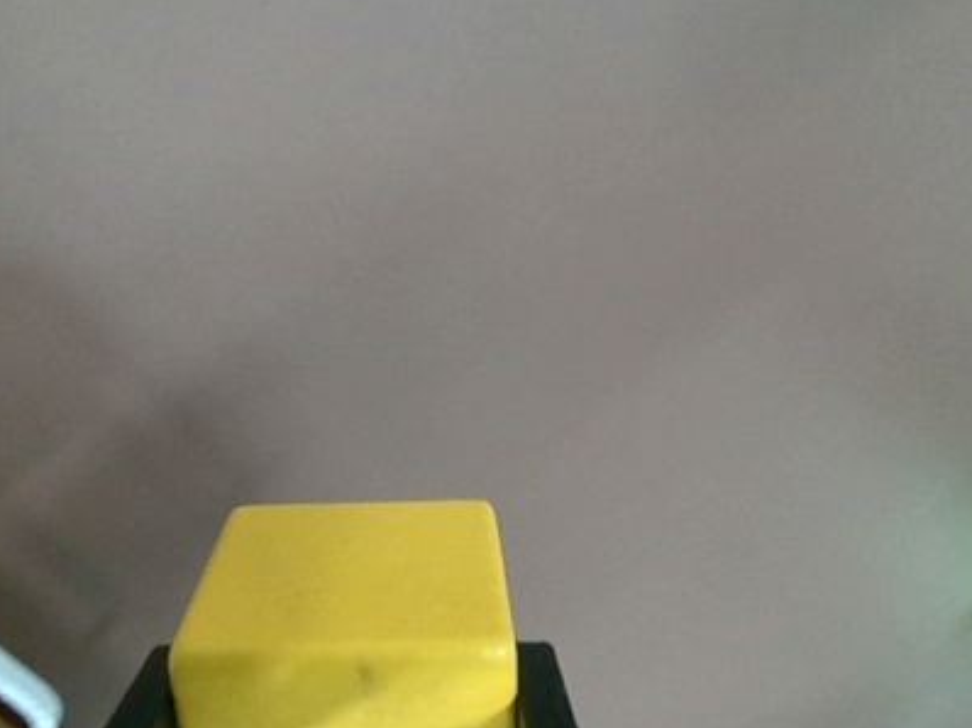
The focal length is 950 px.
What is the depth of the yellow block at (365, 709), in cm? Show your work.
Actual size ≈ 4.8 cm
Edge pixels: (177, 709), (511, 709)
Apparent size = 511 − 177 = 334 px
Depth = focal length × actual size / apparent size = 950 × 4.8 / 334 = 13.7 cm
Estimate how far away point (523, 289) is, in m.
0.48
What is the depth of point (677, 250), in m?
0.48
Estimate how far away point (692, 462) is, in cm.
52.2
